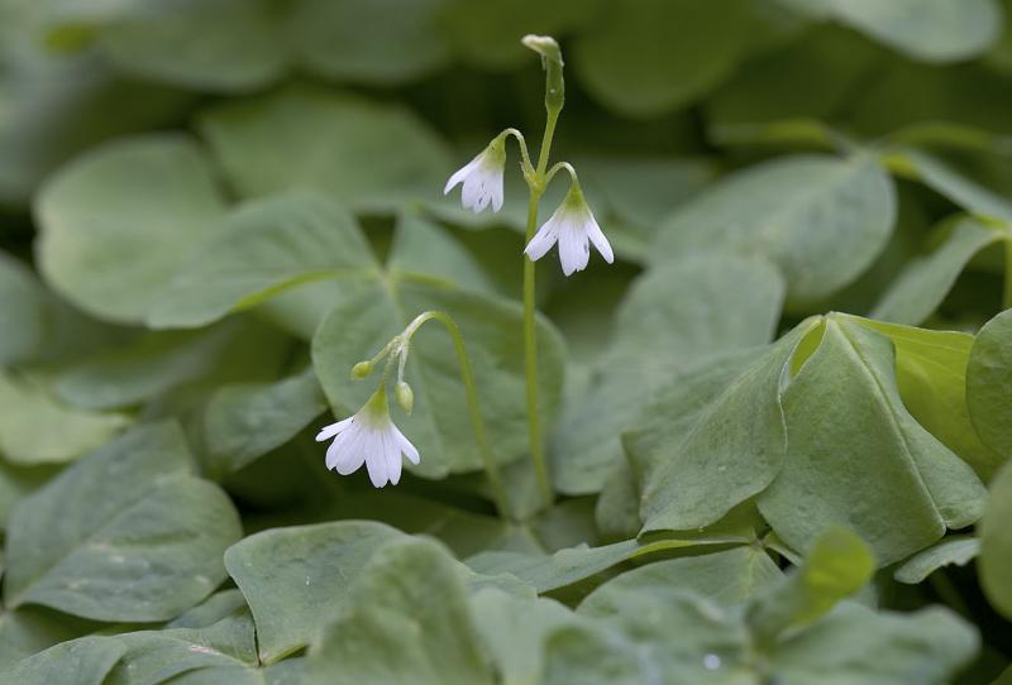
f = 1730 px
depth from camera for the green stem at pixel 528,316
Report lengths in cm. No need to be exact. 34cm
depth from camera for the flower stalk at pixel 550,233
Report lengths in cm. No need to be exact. 32cm
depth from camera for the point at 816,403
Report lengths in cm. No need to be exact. 33cm
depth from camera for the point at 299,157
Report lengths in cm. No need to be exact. 50cm
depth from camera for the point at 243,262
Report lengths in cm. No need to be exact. 40cm
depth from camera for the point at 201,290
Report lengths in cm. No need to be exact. 40cm
